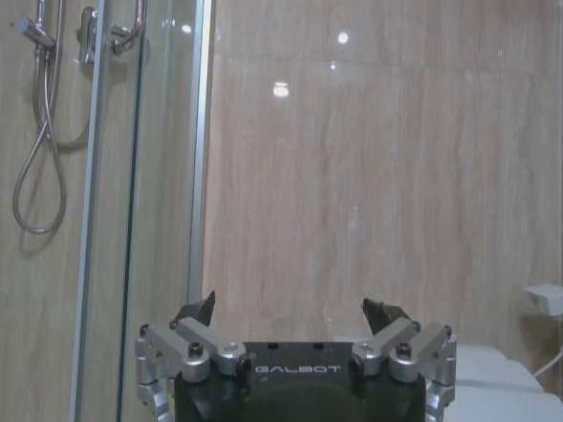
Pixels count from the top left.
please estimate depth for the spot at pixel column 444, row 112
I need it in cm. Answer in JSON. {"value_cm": 93}
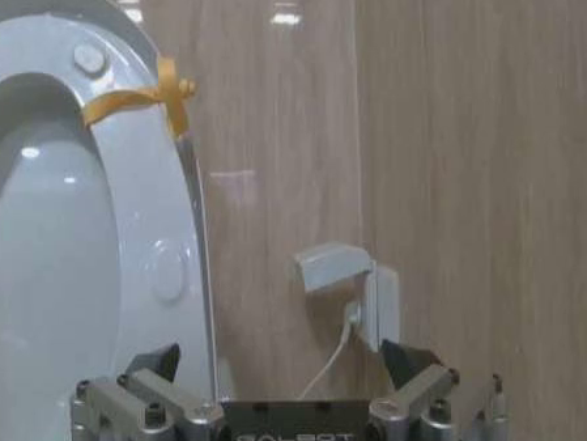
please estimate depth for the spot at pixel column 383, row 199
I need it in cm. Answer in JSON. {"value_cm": 70}
